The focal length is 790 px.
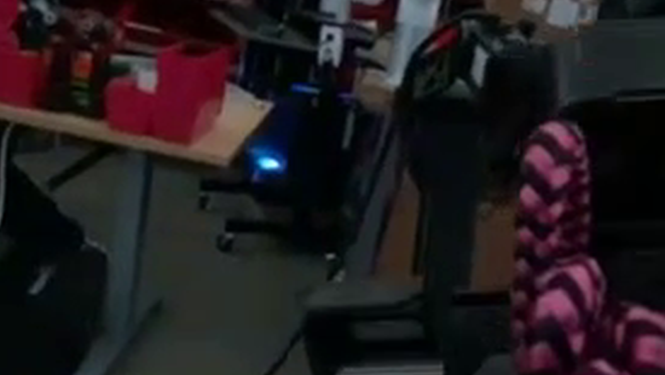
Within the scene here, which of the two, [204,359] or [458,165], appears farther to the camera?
[204,359]

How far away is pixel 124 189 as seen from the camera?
231.8 cm

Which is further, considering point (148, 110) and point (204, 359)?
point (204, 359)

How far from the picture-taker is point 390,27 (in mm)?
2263

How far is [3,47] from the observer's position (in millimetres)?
2060

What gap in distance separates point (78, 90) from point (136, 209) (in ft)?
1.193

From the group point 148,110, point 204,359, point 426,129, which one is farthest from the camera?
point 204,359

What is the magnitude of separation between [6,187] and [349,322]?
262.5 centimetres

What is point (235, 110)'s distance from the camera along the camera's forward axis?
247.5cm

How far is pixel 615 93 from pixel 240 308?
2.808m

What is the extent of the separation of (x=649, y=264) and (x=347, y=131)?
3.481 meters

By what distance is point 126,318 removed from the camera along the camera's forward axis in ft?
7.881

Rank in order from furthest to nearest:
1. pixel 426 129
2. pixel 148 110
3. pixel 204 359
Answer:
pixel 204 359
pixel 148 110
pixel 426 129

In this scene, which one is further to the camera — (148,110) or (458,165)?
(148,110)

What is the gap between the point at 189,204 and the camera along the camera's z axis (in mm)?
3925

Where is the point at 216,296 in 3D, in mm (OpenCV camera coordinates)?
(-414, 407, 3002)

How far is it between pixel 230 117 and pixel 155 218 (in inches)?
54.66

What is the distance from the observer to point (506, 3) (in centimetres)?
251.1

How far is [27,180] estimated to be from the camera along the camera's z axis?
8.855 ft

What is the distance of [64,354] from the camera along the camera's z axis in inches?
87.02

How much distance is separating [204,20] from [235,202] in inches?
38.06

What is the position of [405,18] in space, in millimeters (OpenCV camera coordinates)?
(186, -414, 1980)

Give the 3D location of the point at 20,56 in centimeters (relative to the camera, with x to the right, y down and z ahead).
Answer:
(-71.1, -29.7, 204.4)
